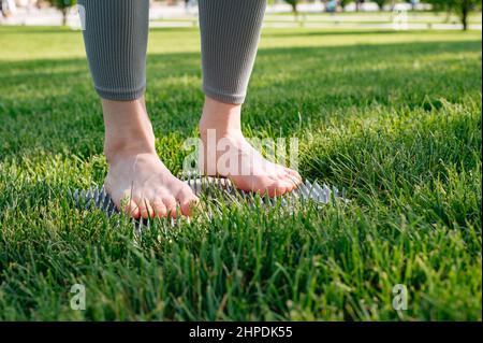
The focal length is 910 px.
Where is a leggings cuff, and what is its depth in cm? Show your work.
Location: (120, 94)
Edge pixels: (98, 94), (143, 94)
Size in the image = 143 − 98 = 45 px
Actual size ≈ 8.3 cm
Distance = focal length × actual size ÷ size in the image = 910 × 8.3 ÷ 45 = 167.8 cm
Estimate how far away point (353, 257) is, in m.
1.26
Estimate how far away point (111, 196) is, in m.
1.67
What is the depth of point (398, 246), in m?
1.29
